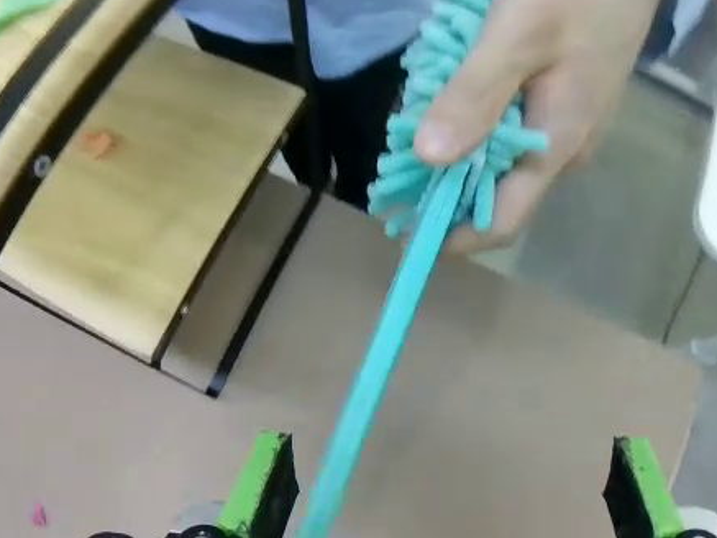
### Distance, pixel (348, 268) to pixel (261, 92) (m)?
0.183 m.

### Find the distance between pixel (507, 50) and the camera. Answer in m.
0.171 m.

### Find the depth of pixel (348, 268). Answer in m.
0.514 m.

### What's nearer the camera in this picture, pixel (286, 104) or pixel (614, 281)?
Pixel (286, 104).

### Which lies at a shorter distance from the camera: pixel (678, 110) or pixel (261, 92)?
Pixel (261, 92).

